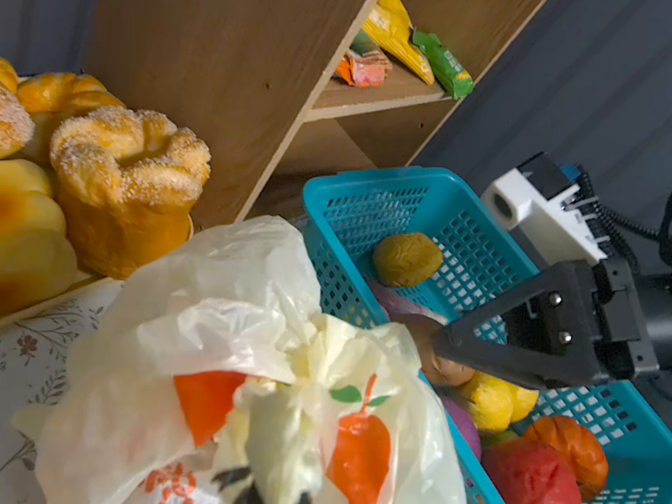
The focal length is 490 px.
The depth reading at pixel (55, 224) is 12.7 inches.
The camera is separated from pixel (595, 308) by 12.1 inches.
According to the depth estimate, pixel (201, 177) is 15.2 inches from the camera.
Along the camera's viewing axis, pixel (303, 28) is 12.8 inches out.
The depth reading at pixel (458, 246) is 23.7 inches.
